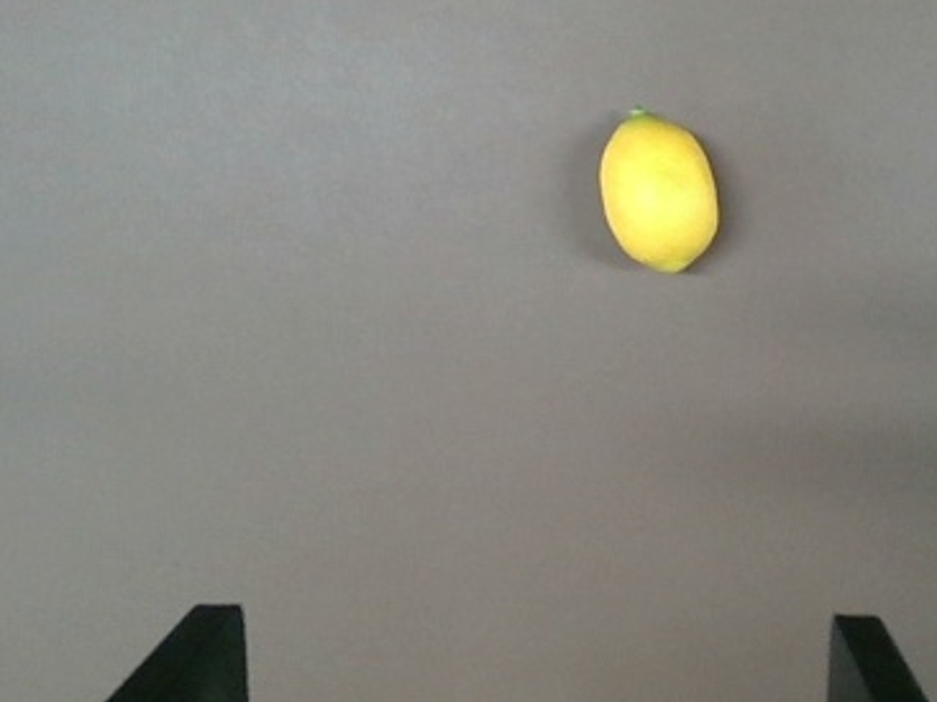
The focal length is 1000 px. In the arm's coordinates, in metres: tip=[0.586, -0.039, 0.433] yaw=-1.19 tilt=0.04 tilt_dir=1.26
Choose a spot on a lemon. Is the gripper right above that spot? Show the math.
Lemon: pixel (659, 195)
Spot straight below the gripper: (606, 344)
Offset right in the picture ≈ 0.031 m
Offset up in the picture ≈ 0.087 m
Picture right, in the arm's axes = (cos(yaw), sin(yaw)) = (cos(-1.19), sin(-1.19)) = (0.372, -0.928)
Picture up, in the arm's axes = (-sin(yaw), cos(yaw)) = (0.928, 0.372)
Move = offset right * picture right + offset up * picture up = 0.031 * (0.372, -0.928) + 0.087 * (0.928, 0.372) = (0.092, 0.004) m
Target = tip + move = (0.586, -0.039) + (0.092, 0.004) = (0.678, -0.035) m
Length of the move = sqrt(0.092^2 + 0.004^2) = 0.092 m
Lined up (within 0.02 m)? 0.092 >= 0.02, so no
